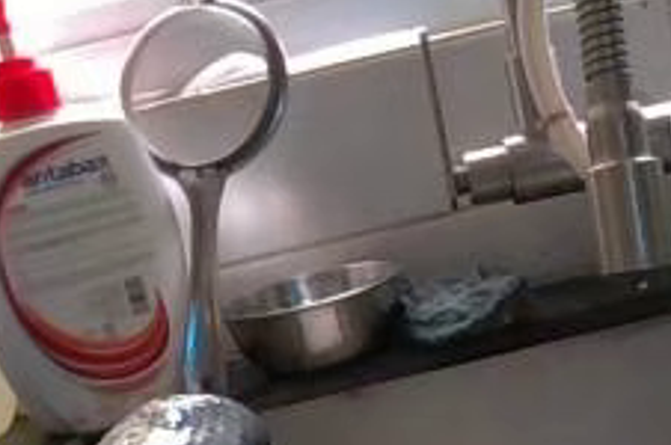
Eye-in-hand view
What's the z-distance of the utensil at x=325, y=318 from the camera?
Its depth is about 0.521 meters.
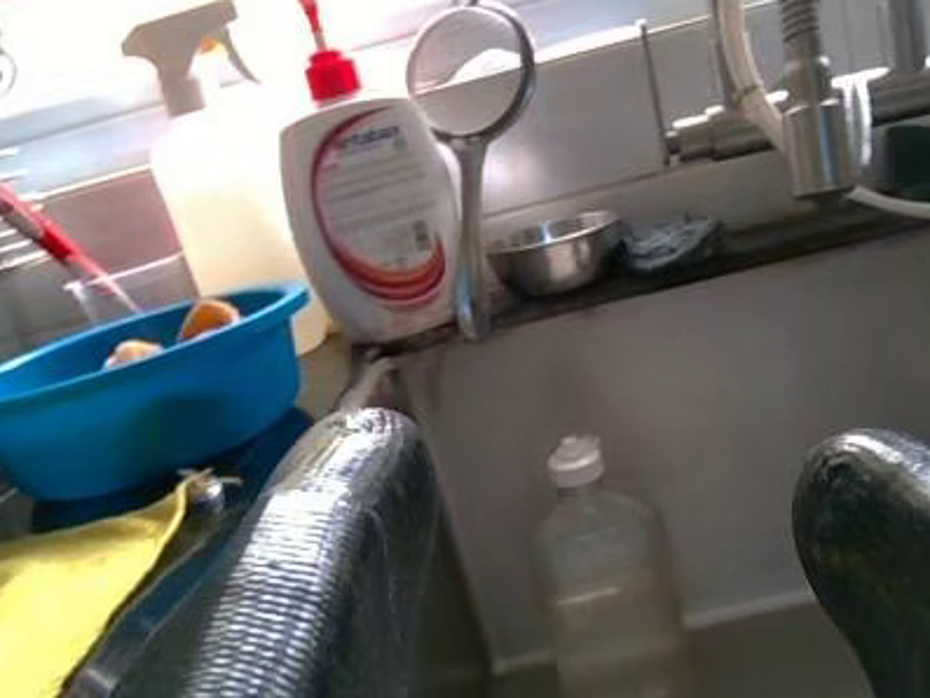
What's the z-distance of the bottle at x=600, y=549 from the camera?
Its depth is about 0.511 meters.
